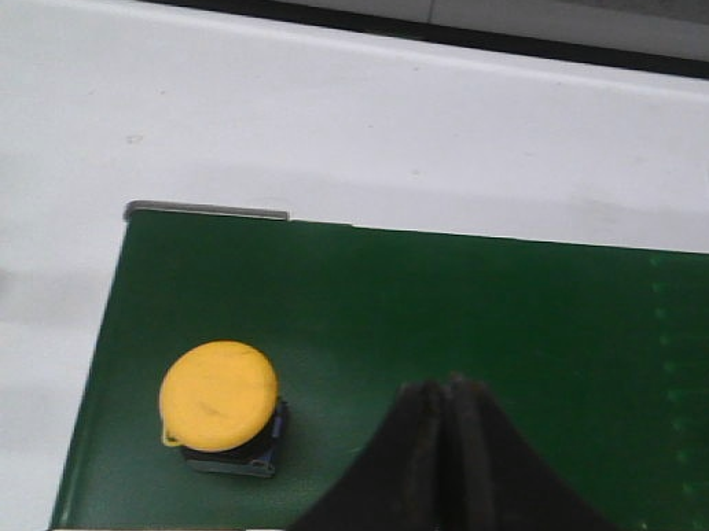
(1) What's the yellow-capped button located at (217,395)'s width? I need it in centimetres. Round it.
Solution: 4 cm
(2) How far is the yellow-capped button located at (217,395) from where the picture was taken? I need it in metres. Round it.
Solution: 0.25 m
